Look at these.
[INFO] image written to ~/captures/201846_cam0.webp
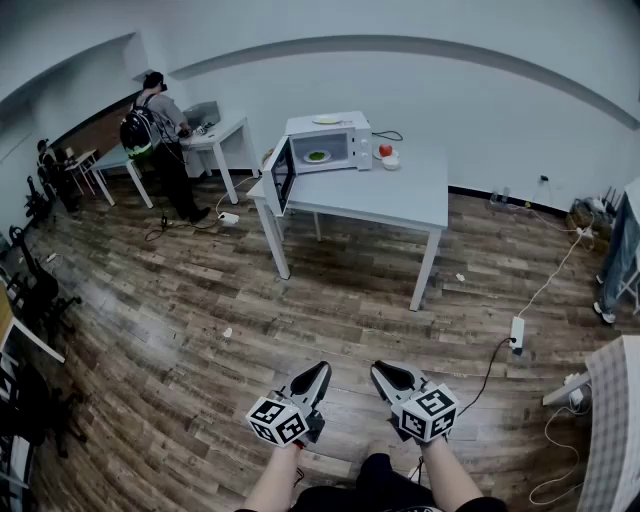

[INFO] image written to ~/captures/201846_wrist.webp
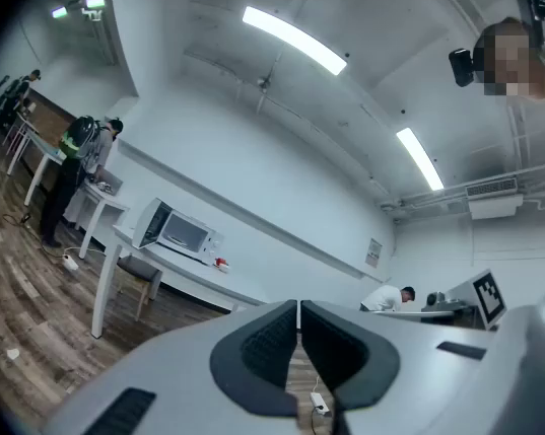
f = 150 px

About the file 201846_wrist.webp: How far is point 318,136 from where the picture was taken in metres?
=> 2.41
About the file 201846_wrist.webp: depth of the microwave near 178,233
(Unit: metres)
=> 1.00
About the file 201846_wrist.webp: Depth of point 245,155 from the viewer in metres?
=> 2.25
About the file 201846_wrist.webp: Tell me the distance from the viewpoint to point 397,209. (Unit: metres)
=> 2.82
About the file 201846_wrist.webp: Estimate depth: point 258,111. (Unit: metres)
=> 2.35
